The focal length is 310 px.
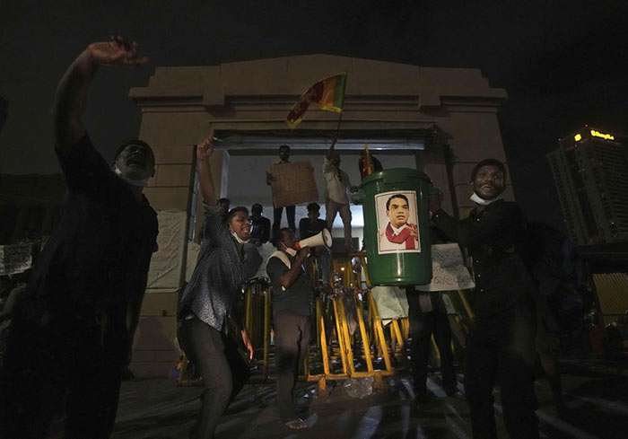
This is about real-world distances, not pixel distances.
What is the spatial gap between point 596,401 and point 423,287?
7.40ft

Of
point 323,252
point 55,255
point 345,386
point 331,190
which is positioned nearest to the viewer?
point 55,255

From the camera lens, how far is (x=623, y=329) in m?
9.74

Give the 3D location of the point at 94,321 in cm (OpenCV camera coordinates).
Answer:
(-104, 48, 149)

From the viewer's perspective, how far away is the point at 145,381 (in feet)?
19.9

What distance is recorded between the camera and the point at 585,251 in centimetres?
1006

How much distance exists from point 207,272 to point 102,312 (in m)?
1.20

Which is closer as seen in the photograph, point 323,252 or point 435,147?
point 323,252

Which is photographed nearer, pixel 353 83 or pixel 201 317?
pixel 201 317

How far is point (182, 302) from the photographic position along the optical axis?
8.59ft

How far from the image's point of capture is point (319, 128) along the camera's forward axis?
7.94m

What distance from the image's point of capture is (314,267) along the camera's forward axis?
590 centimetres

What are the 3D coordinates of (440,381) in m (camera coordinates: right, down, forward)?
(1.90, 2.45, 4.74)

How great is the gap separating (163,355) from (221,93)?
6.25 meters

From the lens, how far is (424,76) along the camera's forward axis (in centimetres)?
862

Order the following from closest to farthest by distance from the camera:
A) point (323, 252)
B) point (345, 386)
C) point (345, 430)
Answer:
point (345, 430) < point (345, 386) < point (323, 252)

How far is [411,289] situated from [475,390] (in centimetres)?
214

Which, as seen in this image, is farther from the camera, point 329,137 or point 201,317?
point 329,137

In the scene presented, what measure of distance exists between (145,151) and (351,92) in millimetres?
7374

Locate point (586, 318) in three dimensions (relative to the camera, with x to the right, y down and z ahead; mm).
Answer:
(5430, 1968, 6273)

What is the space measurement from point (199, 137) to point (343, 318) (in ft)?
18.8

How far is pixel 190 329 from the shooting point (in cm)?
254

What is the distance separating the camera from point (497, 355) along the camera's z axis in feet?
7.14
